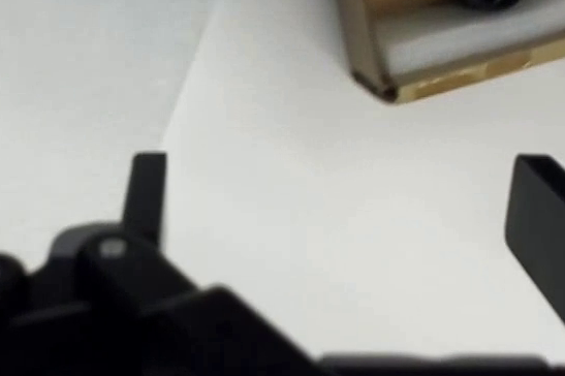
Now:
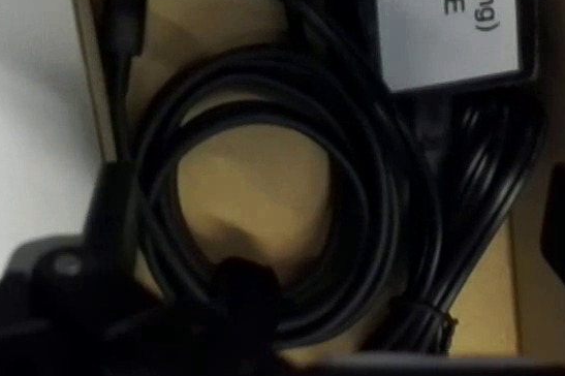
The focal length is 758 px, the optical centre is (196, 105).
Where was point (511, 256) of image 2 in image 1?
out of view
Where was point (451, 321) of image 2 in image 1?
out of view
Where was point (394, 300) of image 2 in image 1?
out of view
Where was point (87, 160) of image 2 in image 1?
out of view
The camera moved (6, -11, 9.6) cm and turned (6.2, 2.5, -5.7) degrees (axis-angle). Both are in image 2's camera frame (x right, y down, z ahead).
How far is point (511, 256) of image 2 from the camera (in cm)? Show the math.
Same point in image 1: out of view, so can't triangulate
Estimated depth ≈ 23.8 cm
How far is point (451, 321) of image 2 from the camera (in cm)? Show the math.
Same point in image 1: out of view, so can't triangulate
Estimated depth ≈ 22.2 cm
